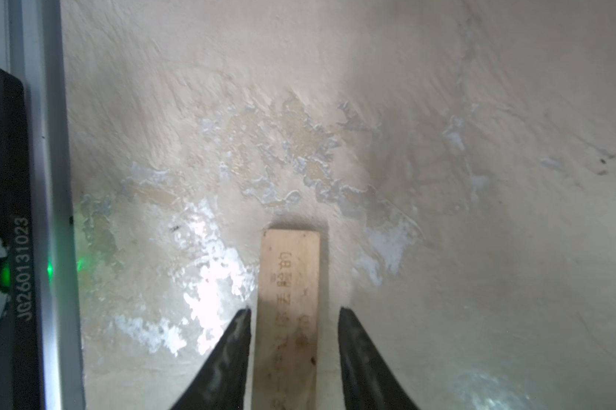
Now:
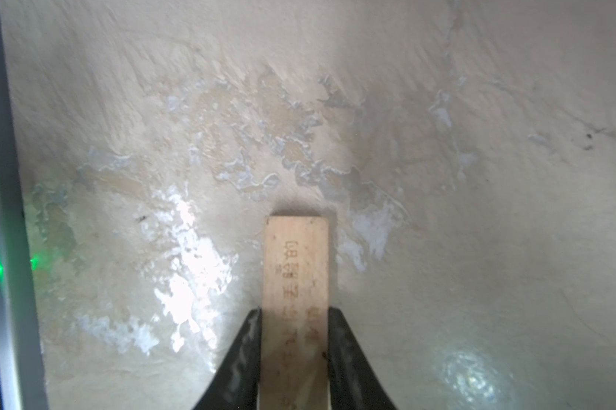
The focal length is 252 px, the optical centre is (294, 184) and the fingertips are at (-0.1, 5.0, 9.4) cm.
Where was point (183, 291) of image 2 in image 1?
[210, 297]
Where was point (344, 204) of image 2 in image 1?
[360, 221]
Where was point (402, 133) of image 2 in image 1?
[417, 155]
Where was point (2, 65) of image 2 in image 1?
[62, 90]
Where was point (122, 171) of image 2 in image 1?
[160, 185]
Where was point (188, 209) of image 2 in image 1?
[216, 221]
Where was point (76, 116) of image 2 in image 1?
[122, 135]
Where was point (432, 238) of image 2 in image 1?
[446, 256]
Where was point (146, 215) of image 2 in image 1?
[179, 225]
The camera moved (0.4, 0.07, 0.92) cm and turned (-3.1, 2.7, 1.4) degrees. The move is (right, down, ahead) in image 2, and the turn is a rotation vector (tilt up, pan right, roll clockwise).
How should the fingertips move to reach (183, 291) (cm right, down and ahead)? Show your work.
In image 1: (210, 297)
Lens distortion: small
Corrected for the turn = (210, 297) rotated by (3.1, -2.7, -1.4) degrees = (201, 285)
Parallax in x = 201 - 183 = 18 px
Pixels from centre = 201 - 294 = -93 px
Depth = (focal length · move right - pixels from centre · move ahead) / parallax = (252 · 0.4 - (-93) · 0.92) / 18 = (100.8 - (-85.56)) / 18 = 186.36 / 18 = 10.4 cm
Right of the camera ≈ -4.6 cm
Down from the camera ≈ 4.2 cm
From the fingertips = (right, down, depth) - fingertips = (-4.6, 4.2, 10.4) - (-0.1, 5.0, 9.4) = (-4.5, -0.8, 1.0) cm
Between the fingers? maybe
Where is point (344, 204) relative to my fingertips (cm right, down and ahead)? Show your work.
In image 1: (360, 221)
Lens distortion: small
Corrected for the turn = (360, 221) rotated by (3.1, -2.7, -1.4) degrees = (348, 205)
Parallax in x = 348 - 344 = 4 px, too small to triangulate
Depth ≈ 11.2 cm
Right of the camera = (x - centre x) · depth / focal length = (344 - 294) · 11.2 / 252 = 2.2 cm
Down from the camera = (y - centre y) · depth / focal length = (204 - 184) · 11.2 / 252 = 0.9 cm
From the fingertips = (right, down, depth) - fingertips = (2.2, 0.9, 11.2) - (-0.1, 5.0, 9.4) = (2.3, -4.1, 1.8) cm
Between the fingers? no
